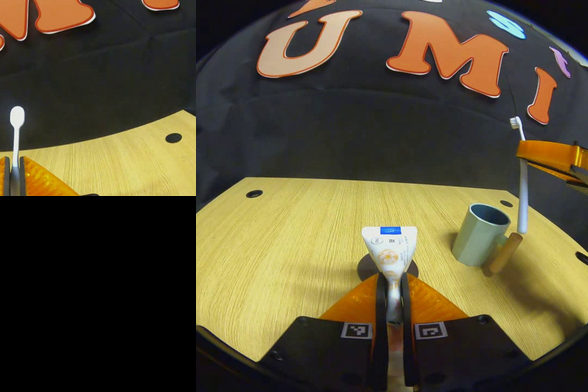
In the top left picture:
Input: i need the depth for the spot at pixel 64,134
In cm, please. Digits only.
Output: 52.9
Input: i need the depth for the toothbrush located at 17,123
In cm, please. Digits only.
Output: 14.9
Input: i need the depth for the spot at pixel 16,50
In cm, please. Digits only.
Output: 37.7
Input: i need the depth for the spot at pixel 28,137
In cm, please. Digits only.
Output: 51.5
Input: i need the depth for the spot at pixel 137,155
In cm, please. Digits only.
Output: 43.1
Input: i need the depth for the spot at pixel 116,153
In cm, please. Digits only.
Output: 46.4
